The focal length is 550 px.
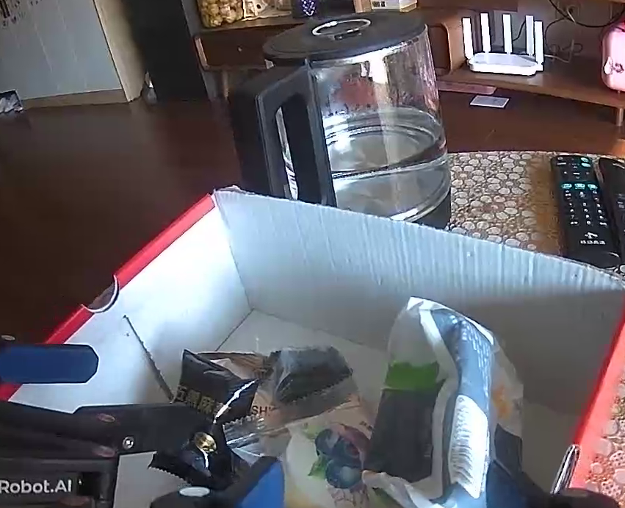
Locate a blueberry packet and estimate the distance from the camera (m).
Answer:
(336,456), 0.235 m

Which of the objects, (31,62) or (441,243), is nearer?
(441,243)

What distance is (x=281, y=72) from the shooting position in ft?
1.182

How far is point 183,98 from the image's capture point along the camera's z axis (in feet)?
8.412

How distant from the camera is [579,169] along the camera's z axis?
1.557ft

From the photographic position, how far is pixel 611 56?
4.337 feet

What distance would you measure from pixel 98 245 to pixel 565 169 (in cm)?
155.5

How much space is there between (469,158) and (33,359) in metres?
0.470

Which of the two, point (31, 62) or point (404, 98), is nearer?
point (404, 98)

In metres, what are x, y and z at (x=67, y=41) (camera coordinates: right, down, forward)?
(-1.478, -1.302, 2.878)

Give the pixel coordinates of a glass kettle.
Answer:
(361, 126)

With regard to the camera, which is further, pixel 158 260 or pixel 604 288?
pixel 158 260

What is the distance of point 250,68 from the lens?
7.268 ft

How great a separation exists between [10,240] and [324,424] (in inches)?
83.59

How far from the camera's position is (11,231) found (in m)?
2.042

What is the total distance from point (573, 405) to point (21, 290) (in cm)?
176.5

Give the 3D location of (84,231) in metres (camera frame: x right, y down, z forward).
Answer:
(-0.807, -0.102, 1.828)

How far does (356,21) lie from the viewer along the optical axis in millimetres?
409

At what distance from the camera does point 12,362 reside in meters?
0.213
